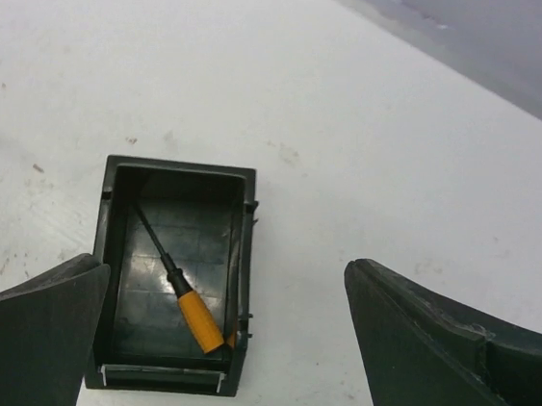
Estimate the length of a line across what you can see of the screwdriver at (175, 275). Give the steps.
Real size ≈ 15.1 cm
Endpoints: (136, 203), (215, 349)
Apparent size = √((215 - 136)² + (349 - 203)²) = 166 px
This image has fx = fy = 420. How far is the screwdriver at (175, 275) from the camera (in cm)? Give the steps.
Depth = focal length × real size / apparent size = 420 × 15.1 / 166 = 38.2 cm
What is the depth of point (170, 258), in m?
0.387
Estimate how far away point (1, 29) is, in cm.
43.1
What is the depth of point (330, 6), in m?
0.490
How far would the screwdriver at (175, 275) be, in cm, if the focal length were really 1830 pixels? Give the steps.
Depth = focal length × real size / apparent size = 1830 × 15.1 / 166 = 166.5 cm
